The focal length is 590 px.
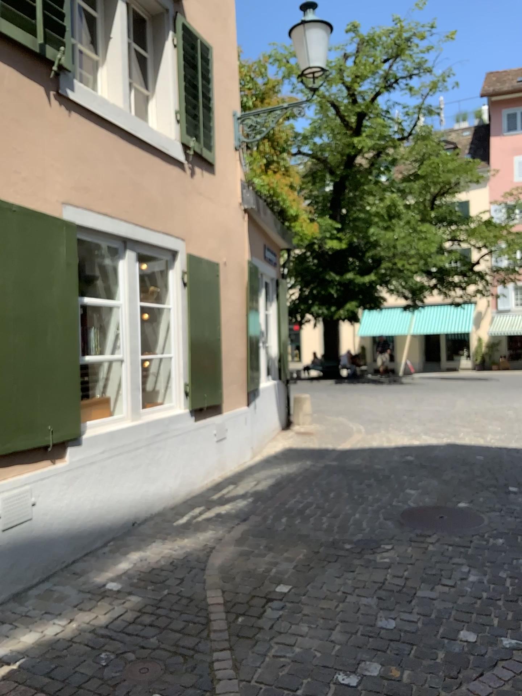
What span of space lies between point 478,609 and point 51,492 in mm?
2618

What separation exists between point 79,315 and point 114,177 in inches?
45.9

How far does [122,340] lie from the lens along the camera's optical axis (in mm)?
4832

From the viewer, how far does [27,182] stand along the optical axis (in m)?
3.64

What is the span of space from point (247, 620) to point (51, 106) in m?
3.39

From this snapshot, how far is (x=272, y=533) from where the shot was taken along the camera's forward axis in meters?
4.39

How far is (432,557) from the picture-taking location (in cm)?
388

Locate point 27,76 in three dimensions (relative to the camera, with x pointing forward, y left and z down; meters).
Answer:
(3.65, 1.46, -1.68)

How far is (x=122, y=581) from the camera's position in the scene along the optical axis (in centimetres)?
358

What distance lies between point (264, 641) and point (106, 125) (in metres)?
3.72

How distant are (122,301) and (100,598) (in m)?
2.36

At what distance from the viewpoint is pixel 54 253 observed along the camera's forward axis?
3.77 metres

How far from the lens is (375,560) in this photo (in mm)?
3846

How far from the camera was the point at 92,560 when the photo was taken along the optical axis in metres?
3.89

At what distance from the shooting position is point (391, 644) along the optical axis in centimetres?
284

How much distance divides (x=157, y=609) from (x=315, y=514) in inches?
73.6

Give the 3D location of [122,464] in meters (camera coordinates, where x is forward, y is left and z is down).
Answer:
(4.47, 1.07, 0.91)

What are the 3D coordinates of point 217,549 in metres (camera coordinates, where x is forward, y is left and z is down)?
(4.09, 0.31, 1.42)
